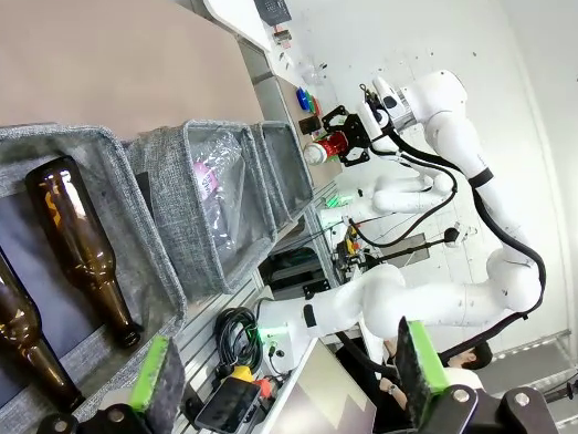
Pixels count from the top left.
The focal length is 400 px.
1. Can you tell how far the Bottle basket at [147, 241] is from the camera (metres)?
0.396
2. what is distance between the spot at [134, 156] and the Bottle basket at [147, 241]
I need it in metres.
0.123
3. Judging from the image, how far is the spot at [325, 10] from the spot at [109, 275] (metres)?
3.501
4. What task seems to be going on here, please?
Robot arms seem to be sorting items into grey fabric bins.
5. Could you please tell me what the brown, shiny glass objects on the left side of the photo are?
Glass bottles
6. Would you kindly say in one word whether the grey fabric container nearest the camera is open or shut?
Open
